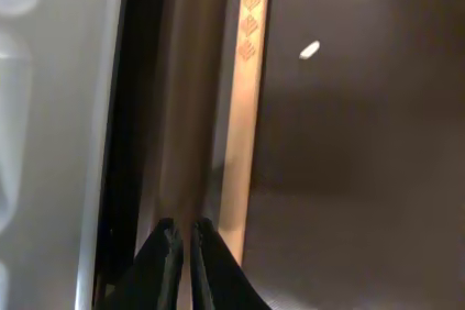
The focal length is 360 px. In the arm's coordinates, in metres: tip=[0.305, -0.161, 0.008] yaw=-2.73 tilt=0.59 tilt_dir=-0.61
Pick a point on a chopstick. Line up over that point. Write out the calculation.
Chopstick: at (248, 79)
Where the gripper would land: (183, 232)
Offset right in the image ≈ 0.018 m
Offset up in the image ≈ 0.043 m
Image right, in the arm's axes = (cos(yaw), sin(yaw)) = (cos(-2.73), sin(-2.73)) = (-0.916, -0.400)
Image up, in the arm's axes = (-sin(yaw), cos(yaw)) = (0.400, -0.916)
Move = offset right · image right + offset up · image up = 0.018 · (-0.916, -0.400) + 0.043 · (0.400, -0.916) = (0.001, -0.047) m
New position = tip + move = (0.305, -0.161) + (0.001, -0.047) = (0.306, -0.208) m
Length of the move = √(0.001² + (-0.047)²) = 0.047 m
Lined up already (within 0.02 m)? 0.047 ≥ 0.02, so no
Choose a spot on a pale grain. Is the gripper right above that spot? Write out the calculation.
Pale grain: at (309, 51)
Where the gripper would land: (183, 232)
Offset right in the image ≈ 0.034 m
Offset up in the image ≈ 0.051 m
Image right, in the arm's axes = (cos(yaw), sin(yaw)) = (cos(-2.73), sin(-2.73)) = (-0.916, -0.400)
Image up, in the arm's axes = (-sin(yaw), cos(yaw)) = (0.400, -0.916)
Move = offset right · image right + offset up · image up = 0.034 · (-0.916, -0.400) + 0.051 · (0.400, -0.916) = (-0.011, -0.060) m
New position = tip + move = (0.305, -0.161) + (-0.011, -0.060) = (0.294, -0.221) m
Length of the move = √((-0.011)² + (-0.060)²) = 0.061 m
Lined up (within 0.02 m)? 0.061 ≥ 0.02, so no
